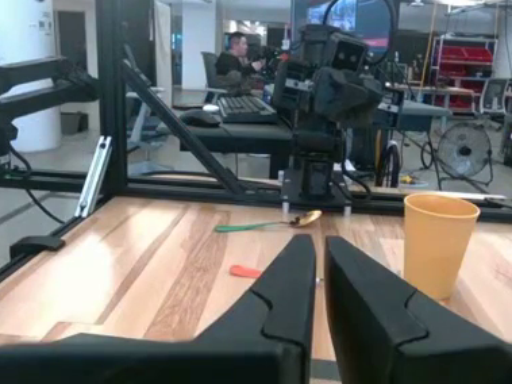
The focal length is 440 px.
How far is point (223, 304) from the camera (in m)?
0.464
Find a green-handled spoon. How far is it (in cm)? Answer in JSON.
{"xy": [301, 221], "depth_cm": 70.2}
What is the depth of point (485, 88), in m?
5.283
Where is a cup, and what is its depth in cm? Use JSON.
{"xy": [441, 221], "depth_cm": 46.4}
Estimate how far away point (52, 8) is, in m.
4.044
